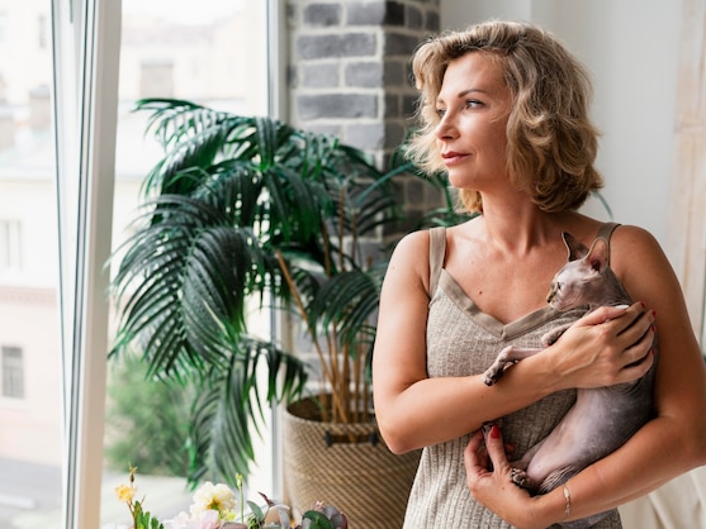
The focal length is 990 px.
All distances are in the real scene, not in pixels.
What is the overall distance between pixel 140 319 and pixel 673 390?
1.26 metres

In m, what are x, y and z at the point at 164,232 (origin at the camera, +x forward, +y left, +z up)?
(2.29, 0.44, 0.07)

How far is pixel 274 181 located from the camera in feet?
8.07

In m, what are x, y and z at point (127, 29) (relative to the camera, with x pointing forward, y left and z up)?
(2.56, 0.58, 0.61)

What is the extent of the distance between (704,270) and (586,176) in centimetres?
185

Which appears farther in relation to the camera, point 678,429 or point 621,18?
point 621,18

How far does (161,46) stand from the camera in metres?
2.68

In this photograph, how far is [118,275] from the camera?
7.38 feet

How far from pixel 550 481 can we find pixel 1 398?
1.31 m

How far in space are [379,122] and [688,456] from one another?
1.75 m

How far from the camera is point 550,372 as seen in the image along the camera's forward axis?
4.52 ft

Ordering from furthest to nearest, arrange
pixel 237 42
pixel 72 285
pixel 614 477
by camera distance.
pixel 237 42 → pixel 72 285 → pixel 614 477

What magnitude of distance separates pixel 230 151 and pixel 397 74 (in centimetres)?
58

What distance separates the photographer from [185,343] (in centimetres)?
221

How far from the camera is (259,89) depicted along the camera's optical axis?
3104 millimetres

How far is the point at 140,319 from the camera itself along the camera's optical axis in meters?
2.25

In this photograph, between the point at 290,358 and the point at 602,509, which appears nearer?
the point at 602,509

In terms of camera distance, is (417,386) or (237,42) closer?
(417,386)

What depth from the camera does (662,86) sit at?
3218mm

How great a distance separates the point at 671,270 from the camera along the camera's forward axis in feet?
4.86

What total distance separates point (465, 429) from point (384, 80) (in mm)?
1698

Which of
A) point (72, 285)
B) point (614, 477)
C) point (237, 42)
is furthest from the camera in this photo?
point (237, 42)

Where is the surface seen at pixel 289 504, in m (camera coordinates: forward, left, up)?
(3.10, 0.20, -0.75)
